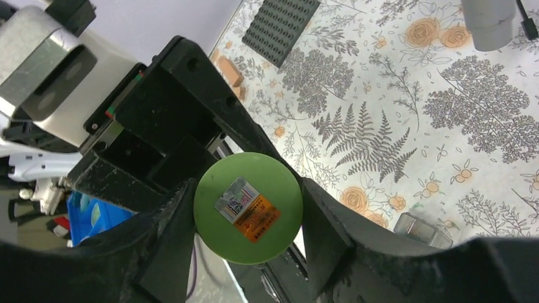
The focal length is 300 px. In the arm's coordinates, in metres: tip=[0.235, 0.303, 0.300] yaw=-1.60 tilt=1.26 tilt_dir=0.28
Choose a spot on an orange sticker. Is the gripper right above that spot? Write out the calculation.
Orange sticker: pixel (261, 214)
Going straight down, the gripper lands at: (422, 208)
Error right in the picture ≈ 0.016 m (as if seen from straight overhead; perspective puts the point's pixel left of the landing spot)
Error up in the picture ≈ -0.016 m
Picture right, in the arm's axes = (cos(yaw), sin(yaw)) = (cos(-1.60), sin(-1.60)) = (-0.029, -1.000)
Picture up, in the arm's axes = (-sin(yaw), cos(yaw)) = (1.000, -0.029)
Move = error right · picture right + error up · picture up = 0.016 · (-0.029, -1.000) + (-0.016) · (1.000, -0.029) = (-0.016, -0.016) m
Target = tip + move = (0.235, 0.303) + (-0.016, -0.016) = (0.219, 0.287) m
Distance to move = √((-0.016)² + (-0.016)²) = 0.023 m
Lined up (within 0.02 m)? 0.023 ≥ 0.02, so no
